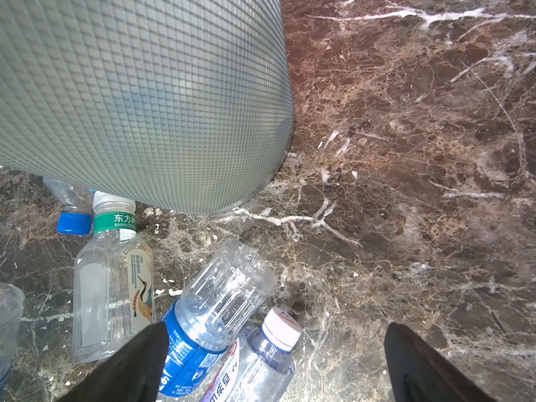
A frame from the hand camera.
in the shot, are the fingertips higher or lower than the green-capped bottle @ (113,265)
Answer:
lower
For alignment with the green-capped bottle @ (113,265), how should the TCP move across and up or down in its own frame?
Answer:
left by 15.6 centimeters, down by 6.0 centimeters
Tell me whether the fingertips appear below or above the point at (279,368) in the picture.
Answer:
above
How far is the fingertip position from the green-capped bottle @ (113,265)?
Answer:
approx 20.3 centimeters
